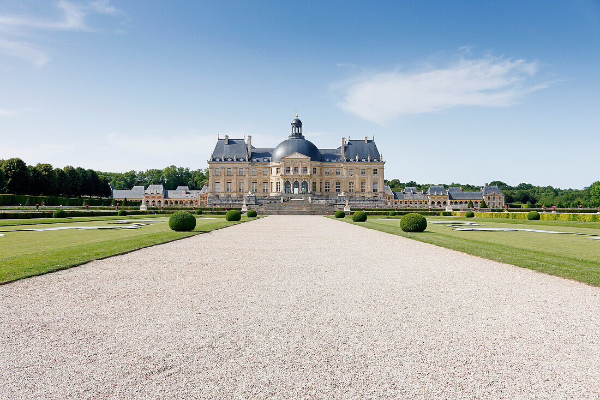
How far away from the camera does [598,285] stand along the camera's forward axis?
23.3ft

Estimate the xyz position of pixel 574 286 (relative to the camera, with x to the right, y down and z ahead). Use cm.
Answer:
(521, 164, 712)

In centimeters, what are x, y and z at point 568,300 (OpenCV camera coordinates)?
(438, 165, 612)

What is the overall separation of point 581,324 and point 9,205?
5988 centimetres

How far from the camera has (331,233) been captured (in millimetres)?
19672

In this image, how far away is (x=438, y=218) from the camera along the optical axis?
41.2 metres

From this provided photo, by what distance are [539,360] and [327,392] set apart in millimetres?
2277

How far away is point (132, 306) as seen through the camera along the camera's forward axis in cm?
588

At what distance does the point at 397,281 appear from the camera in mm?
7809

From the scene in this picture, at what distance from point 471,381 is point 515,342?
4.19 feet

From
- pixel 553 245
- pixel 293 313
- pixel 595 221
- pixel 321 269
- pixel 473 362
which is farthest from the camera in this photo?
pixel 595 221

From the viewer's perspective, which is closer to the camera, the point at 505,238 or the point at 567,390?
the point at 567,390

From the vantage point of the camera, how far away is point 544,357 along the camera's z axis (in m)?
3.87

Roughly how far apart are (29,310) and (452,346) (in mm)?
5942

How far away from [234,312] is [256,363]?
1.84m

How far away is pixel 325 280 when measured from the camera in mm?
7867

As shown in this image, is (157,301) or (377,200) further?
(377,200)

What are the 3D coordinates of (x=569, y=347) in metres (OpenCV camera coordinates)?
(2.96, 1.62, 4.12)

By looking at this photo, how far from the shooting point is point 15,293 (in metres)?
6.62

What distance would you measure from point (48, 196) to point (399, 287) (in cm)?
6917

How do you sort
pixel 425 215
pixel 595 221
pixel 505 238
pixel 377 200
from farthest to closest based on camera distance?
pixel 377 200
pixel 425 215
pixel 595 221
pixel 505 238

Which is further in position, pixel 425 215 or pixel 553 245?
pixel 425 215

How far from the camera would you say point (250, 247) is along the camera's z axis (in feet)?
45.0
